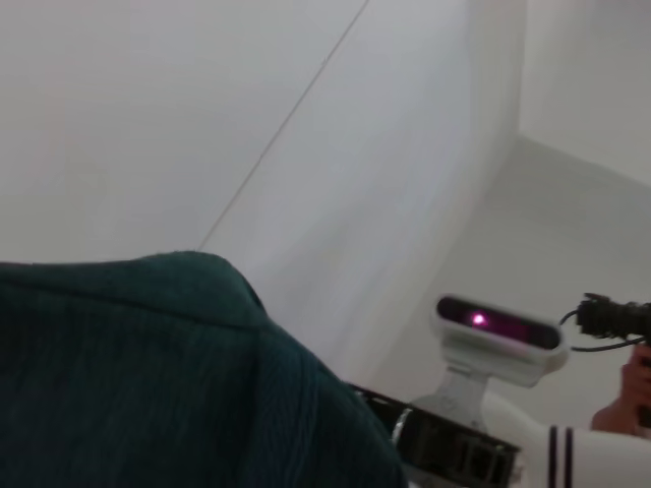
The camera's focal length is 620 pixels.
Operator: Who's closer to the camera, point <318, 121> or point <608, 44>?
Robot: Point <318, 121>
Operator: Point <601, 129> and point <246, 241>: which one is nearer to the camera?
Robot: Point <246, 241>
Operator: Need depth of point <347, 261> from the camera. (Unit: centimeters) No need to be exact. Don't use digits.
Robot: One hundred sixteen centimetres
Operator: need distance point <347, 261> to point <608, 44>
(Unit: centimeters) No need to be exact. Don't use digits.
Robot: One hundred centimetres
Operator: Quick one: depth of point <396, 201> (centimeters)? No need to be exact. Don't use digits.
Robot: One hundred twenty-five centimetres
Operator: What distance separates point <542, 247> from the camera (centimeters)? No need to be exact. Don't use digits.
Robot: One hundred seventy-seven centimetres
